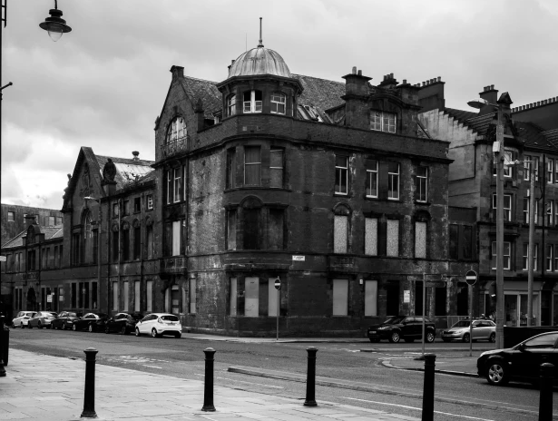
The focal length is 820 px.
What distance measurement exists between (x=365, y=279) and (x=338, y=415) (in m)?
38.6

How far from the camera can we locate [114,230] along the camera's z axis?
66964 millimetres

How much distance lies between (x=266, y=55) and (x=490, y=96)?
2071 centimetres

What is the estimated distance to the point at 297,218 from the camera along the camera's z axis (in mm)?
48832

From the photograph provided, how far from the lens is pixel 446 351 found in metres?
36.3

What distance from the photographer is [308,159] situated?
1949 inches

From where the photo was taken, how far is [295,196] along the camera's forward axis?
4887cm

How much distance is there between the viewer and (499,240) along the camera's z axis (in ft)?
93.3

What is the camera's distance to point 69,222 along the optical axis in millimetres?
76517

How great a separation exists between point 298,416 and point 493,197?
158ft

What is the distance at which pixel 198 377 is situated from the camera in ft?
67.9

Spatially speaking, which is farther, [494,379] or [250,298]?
[250,298]

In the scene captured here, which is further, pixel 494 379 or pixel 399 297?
pixel 399 297

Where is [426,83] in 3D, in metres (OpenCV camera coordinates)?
(11.50, -9.92, 64.08)

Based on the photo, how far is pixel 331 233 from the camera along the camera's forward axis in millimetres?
50302

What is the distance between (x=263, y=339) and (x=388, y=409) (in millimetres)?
29812

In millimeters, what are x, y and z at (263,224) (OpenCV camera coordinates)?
(-895, 813, 47673)

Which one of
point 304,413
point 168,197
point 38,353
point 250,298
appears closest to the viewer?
point 304,413

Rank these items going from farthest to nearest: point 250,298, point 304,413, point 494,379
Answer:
1. point 250,298
2. point 494,379
3. point 304,413

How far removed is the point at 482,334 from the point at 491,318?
6938mm

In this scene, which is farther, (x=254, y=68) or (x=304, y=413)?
(x=254, y=68)

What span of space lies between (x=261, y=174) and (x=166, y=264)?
1185cm

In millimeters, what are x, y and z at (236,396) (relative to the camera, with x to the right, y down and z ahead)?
(-801, 3496, 15487)
